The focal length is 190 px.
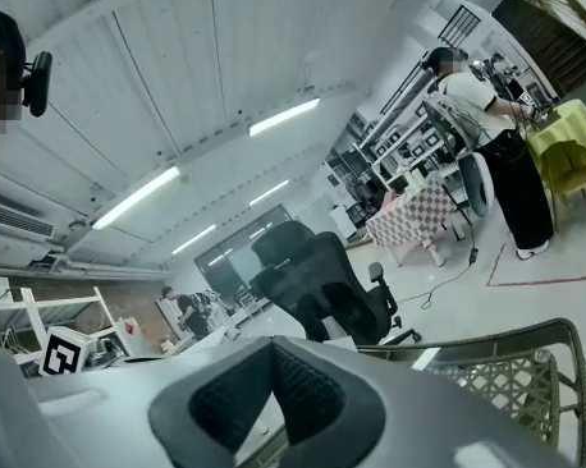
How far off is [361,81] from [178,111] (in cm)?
337.8

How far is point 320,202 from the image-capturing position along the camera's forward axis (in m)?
5.469

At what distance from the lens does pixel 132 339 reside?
68.18 inches

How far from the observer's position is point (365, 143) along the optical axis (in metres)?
3.329

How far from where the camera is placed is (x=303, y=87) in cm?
257.4

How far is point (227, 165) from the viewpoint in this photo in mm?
3144

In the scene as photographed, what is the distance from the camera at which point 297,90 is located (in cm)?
254.7

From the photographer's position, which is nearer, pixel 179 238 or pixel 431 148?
pixel 431 148

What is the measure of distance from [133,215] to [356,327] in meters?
3.293

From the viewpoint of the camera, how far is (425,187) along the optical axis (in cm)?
183.5

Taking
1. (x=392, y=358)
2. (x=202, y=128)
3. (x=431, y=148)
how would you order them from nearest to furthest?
1. (x=392, y=358)
2. (x=202, y=128)
3. (x=431, y=148)

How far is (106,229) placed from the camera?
215.6 cm

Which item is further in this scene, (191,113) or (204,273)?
(204,273)

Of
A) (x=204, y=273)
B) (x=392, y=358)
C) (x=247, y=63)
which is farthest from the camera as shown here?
(x=204, y=273)

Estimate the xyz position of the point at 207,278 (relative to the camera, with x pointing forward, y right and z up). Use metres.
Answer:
(4.266, -2.039, -1.065)

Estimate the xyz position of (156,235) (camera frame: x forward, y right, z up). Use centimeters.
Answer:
(343.6, -283.6, -2.3)

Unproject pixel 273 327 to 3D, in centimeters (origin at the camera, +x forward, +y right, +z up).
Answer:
(332.0, -34.7, -175.0)

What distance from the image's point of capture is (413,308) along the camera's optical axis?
1.490 metres

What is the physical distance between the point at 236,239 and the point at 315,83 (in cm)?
366.2

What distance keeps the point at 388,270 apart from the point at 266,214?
3.237 meters

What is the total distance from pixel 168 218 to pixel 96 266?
5.093ft

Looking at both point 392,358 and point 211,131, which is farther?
point 211,131

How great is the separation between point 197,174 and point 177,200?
2.098ft
